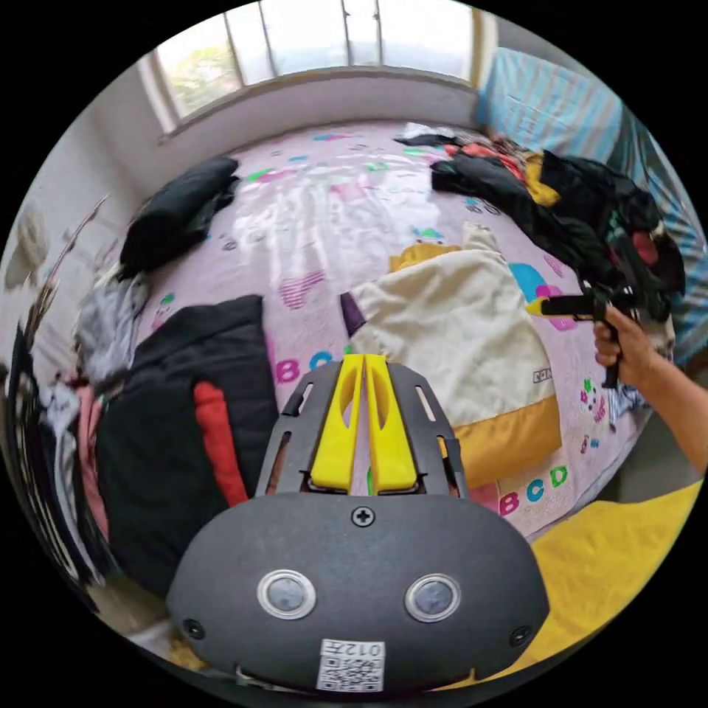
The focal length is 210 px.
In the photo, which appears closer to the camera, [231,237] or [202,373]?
[202,373]

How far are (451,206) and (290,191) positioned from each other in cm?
74.0

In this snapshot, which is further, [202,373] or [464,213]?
[464,213]

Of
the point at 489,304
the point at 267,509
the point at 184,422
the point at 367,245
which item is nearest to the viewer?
the point at 267,509

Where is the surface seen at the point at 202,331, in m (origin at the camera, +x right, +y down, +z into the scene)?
(-0.405, -0.078, 0.453)

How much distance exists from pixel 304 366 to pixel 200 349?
0.278 m

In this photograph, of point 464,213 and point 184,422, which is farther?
point 464,213

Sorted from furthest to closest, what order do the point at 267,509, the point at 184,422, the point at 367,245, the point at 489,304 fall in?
1. the point at 367,245
2. the point at 489,304
3. the point at 184,422
4. the point at 267,509

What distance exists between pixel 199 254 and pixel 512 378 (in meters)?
1.160

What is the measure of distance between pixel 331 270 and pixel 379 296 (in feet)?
0.752

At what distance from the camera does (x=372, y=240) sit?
0.604 metres

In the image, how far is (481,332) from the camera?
0.386 metres

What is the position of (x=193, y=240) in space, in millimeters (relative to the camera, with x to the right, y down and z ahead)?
(-753, -555, 681)

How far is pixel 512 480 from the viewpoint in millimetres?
357

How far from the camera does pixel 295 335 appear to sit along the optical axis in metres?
0.507

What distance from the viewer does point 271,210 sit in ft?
2.356

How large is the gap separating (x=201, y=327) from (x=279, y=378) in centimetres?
26.2

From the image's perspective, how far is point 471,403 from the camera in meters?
0.356

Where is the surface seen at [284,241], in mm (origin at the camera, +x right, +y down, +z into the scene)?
(-253, -419, 631)

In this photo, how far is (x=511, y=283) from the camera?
0.426m

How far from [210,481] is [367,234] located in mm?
774

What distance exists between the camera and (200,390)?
1.184 feet

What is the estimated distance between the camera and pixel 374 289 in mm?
419
